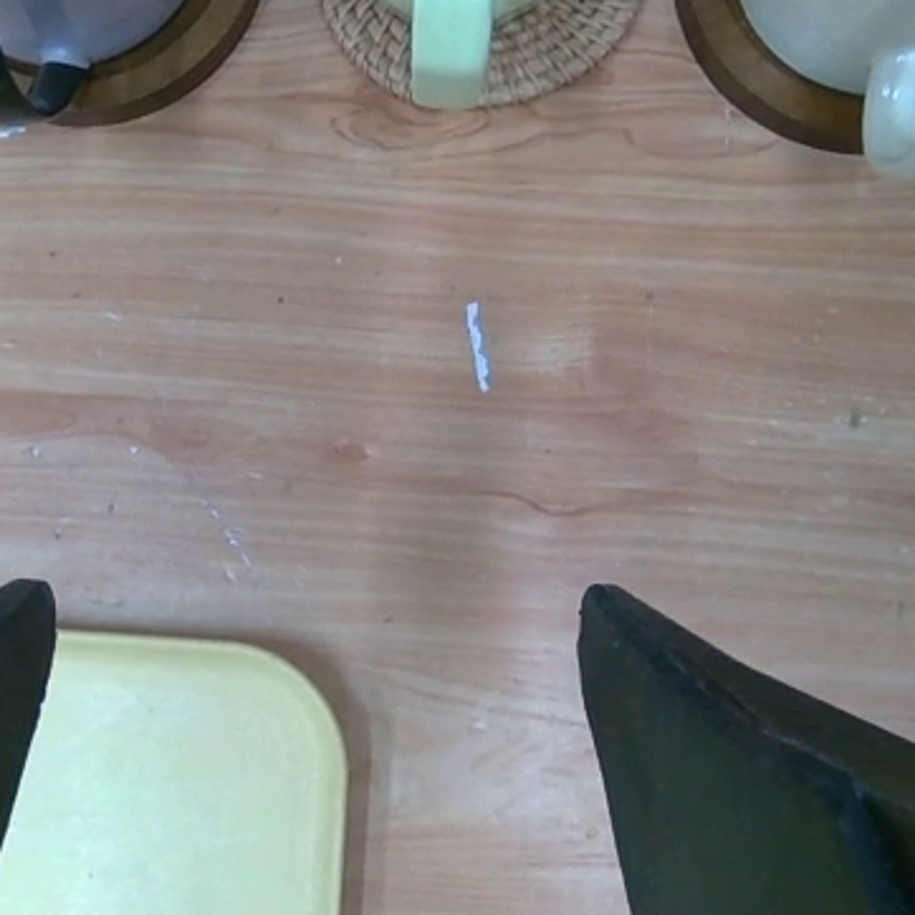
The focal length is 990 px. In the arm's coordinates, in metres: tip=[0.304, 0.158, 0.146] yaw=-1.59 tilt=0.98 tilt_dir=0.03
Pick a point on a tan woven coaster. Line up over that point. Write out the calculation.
Tan woven coaster: pixel (549, 44)
Going straight down, the gripper lands at: (362, 600)
Error right in the image ≈ 0.054 m
Error up in the image ≈ 0.159 m
Image right, in the arm's axes = (cos(yaw), sin(yaw)) = (cos(-1.59), sin(-1.59)) = (-0.019, -1.000)
Image up, in the arm's axes = (-sin(yaw), cos(yaw)) = (1.000, -0.019)
Move = error right · image right + error up · image up = 0.054 · (-0.019, -1.000) + 0.159 · (1.000, -0.019) = (0.158, -0.057) m
New position = tip + move = (0.304, 0.158) + (0.158, -0.057) = (0.462, 0.101) m
Distance to move = √(0.158² + (-0.057)²) = 0.168 m
Already lined up (within 0.02 m)? 0.168 ≥ 0.02, so no
